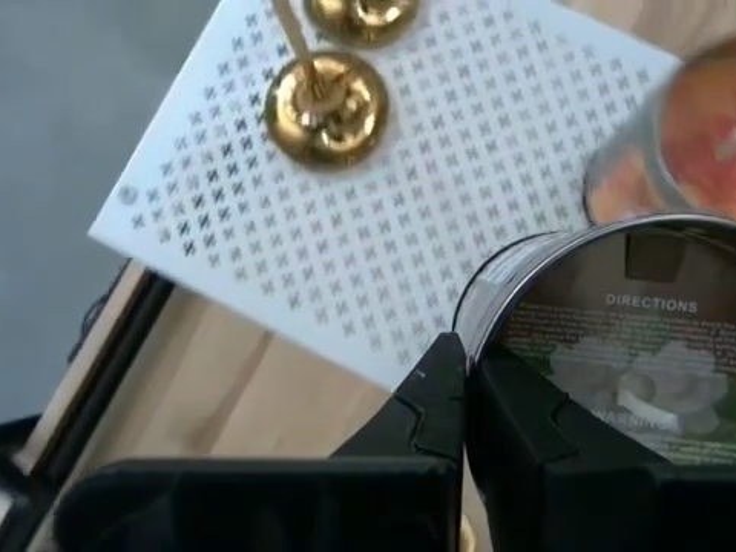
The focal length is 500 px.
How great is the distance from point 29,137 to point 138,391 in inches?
53.24

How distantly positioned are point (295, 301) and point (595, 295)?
17.7 centimetres

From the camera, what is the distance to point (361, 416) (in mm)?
403

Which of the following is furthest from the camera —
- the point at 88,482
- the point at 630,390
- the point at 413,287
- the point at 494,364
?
the point at 413,287

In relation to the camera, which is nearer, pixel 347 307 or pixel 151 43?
pixel 347 307

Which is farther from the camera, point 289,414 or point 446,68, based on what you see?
point 289,414

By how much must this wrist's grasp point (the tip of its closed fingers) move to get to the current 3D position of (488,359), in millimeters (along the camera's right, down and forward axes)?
(1, -5, -19)

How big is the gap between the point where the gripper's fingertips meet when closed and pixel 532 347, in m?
0.017

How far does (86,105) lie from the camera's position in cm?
144.8

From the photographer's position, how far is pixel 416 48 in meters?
0.271

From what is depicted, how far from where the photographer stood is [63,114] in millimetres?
1454

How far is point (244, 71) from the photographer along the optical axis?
0.919ft

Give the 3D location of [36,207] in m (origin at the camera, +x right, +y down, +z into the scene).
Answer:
(-0.893, -0.184, 1.435)

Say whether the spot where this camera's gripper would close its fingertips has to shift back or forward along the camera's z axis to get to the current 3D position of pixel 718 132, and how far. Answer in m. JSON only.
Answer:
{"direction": "forward", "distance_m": 0.069}

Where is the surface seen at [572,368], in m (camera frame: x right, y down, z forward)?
(0.047, 0.021, 0.110)

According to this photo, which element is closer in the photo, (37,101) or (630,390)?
(630,390)

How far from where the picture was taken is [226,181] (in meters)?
0.274

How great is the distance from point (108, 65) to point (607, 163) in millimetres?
1580

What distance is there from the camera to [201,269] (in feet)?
0.885

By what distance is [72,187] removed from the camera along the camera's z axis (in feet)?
4.683

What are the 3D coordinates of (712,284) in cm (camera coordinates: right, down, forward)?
(7.9, 0.2, 10.6)

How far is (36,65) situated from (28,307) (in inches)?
26.62

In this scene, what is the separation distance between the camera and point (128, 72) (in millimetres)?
1443

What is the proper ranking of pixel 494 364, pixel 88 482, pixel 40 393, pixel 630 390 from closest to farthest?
pixel 88 482 < pixel 494 364 < pixel 630 390 < pixel 40 393

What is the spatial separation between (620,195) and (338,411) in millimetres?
281

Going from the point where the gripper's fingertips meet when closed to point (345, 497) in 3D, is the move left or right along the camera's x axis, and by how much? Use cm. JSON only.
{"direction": "left", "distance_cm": 2.3}

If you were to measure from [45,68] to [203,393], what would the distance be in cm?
146.3
